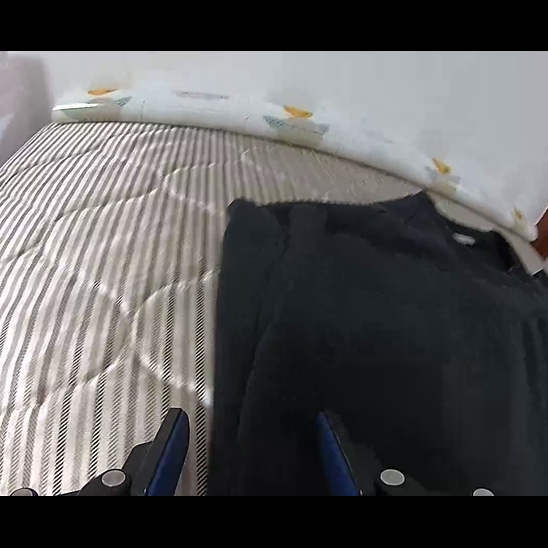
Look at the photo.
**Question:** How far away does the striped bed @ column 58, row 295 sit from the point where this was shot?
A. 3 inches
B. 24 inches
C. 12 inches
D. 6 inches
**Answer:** D. 6 inches

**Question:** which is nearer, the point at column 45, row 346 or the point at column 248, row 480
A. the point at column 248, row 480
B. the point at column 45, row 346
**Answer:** A. the point at column 248, row 480

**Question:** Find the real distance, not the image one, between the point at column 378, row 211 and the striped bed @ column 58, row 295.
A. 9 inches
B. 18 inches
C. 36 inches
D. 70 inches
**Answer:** A. 9 inches

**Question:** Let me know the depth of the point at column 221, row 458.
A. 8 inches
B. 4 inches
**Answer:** B. 4 inches

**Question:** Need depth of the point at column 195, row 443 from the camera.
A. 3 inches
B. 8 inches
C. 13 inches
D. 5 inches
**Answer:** D. 5 inches

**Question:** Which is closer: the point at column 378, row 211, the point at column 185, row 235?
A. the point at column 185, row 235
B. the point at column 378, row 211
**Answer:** A. the point at column 185, row 235

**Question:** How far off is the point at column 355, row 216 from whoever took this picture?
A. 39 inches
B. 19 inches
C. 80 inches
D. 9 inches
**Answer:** D. 9 inches

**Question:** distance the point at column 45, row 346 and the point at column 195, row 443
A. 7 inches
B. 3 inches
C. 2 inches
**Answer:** B. 3 inches

